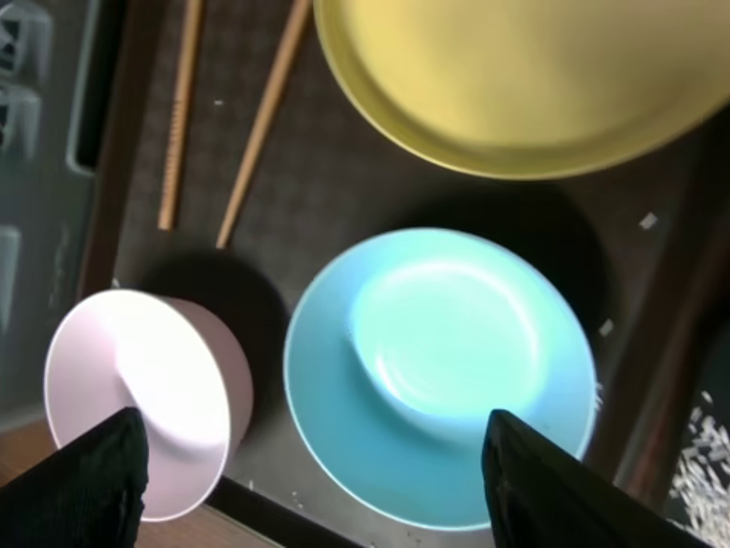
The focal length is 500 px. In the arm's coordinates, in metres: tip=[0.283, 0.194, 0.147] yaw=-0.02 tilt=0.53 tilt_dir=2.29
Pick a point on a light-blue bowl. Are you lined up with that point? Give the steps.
Light-blue bowl: at (437, 337)
Spot straight below the gripper: (427, 333)
Error right in the image ≈ 0.004 m
Error up in the image ≈ -0.001 m
Image right, in the arm's axes = (cos(yaw), sin(yaw)) = (cos(-0.02), sin(-0.02)) = (1.000, -0.020)
Image up, in the arm's axes = (-sin(yaw), cos(yaw)) = (0.020, 1.000)
Move = error right × image right + error up × image up = 0.004 × (1.000, -0.020) + (-0.001) × (0.020, 1.000) = (0.004, -0.001) m
Target = tip + move = (0.283, 0.194) + (0.004, -0.001) = (0.287, 0.193) m
Distance to move = √(0.004² + (-0.001)²) = 0.004 m
Lined up (within 0.02 m)? 0.004 < 0.02, so yes
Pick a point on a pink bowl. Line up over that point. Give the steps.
Pink bowl: at (133, 334)
Spot straight below the gripper: (427, 333)
Error right in the image ≈ -0.177 m
Error up in the image ≈ -0.013 m
Image right, in the arm's axes = (cos(yaw), sin(yaw)) = (cos(-0.02), sin(-0.02)) = (1.000, -0.020)
Image up, in the arm's axes = (-sin(yaw), cos(yaw)) = (0.020, 1.000)
Move = error right × image right + error up × image up = -0.177 × (1.000, -0.020) + (-0.013) × (0.020, 1.000) = (-0.177, -0.009) m
Target = tip + move = (0.283, 0.194) + (-0.177, -0.009) = (0.106, 0.185) m
Distance to move = √((-0.177)² + (-0.009)²) = 0.177 m
Lined up before moving (within 0.02 m)? 0.177 ≥ 0.02, so no
